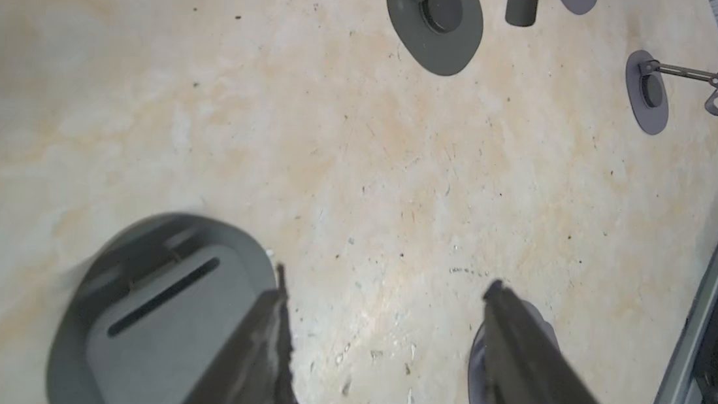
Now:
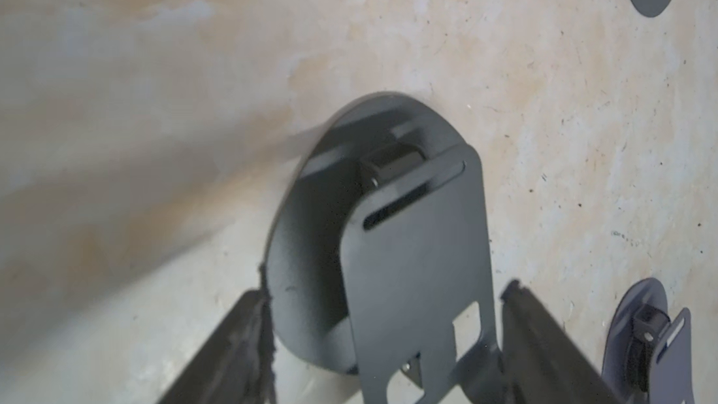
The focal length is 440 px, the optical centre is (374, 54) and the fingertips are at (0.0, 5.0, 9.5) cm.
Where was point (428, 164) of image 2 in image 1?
[178, 267]
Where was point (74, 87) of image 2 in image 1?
out of view
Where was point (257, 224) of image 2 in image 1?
[37, 349]
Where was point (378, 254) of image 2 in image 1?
[129, 352]
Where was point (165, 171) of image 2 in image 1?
out of view
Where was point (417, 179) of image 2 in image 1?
[165, 282]
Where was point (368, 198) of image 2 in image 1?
[111, 310]
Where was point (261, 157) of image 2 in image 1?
[33, 297]
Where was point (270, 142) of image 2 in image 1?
[41, 283]
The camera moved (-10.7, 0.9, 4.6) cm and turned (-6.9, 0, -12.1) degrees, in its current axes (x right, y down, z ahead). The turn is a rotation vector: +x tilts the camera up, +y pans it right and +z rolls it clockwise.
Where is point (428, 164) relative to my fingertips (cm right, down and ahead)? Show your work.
Match in image 1: (178, 267)
Lens distortion: small
With the camera's turn undone = (178, 267) rotated by (6.9, 0, 12.1) degrees = (153, 162)
Disparity in x = 153 - 428 = -275 px
Pixels from centre = 153 - 374 = -221 px
Depth = (focal length * move right - pixels from centre * move ahead) / disparity = (440 * (-10.7) - (-221) * 4.6) / (-275) = (-4708 - (-1016.6)) / (-275) = -3691.4 / (-275) = 13.4 cm
Right of the camera ≈ 1.6 cm
Down from the camera ≈ 3.1 cm
From the fingertips = (right, down, depth) - fingertips = (1.6, 3.1, 13.4) - (0.0, 5.0, 9.5) = (1.6, -1.9, 3.9) cm
Would the fingertips close on that exact spot? no
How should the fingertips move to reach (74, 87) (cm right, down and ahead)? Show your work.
Match in image 1: out of view, so can't triangulate
Depth by eye ≈ 9.5 cm
Right of the camera = (x - centre x) * depth / focal length = (74 - 374) * 9.5 / 440 = -6.5 cm
Down from the camera = (y - centre y) * depth / focal length = (87 - 54) * 9.5 / 440 = 0.7 cm
From the fingertips = (right, down, depth) - fingertips = (-6.5, 0.7, 9.5) - (0.0, 5.0, 9.5) = (-6.5, -4.3, 0.0) cm
Would the fingertips close on that exact spot? no
